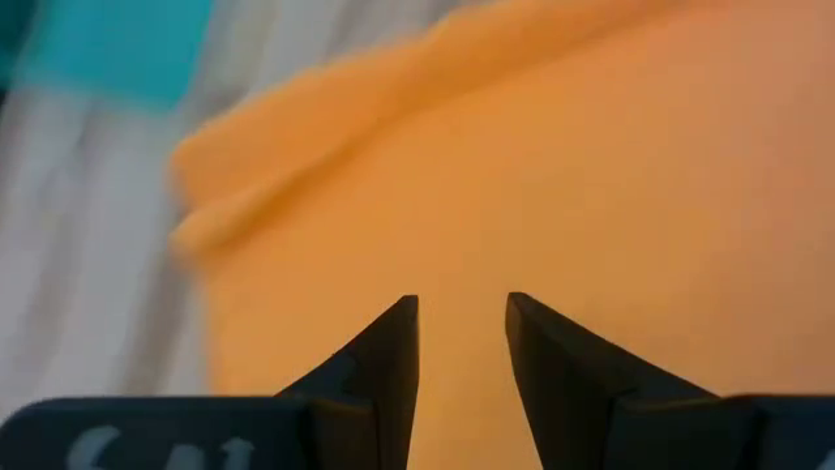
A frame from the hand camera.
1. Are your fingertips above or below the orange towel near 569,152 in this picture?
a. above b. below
b
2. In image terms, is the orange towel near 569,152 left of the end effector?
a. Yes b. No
b
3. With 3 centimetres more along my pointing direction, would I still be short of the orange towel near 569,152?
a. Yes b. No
a
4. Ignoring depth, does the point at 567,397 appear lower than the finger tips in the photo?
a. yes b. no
a
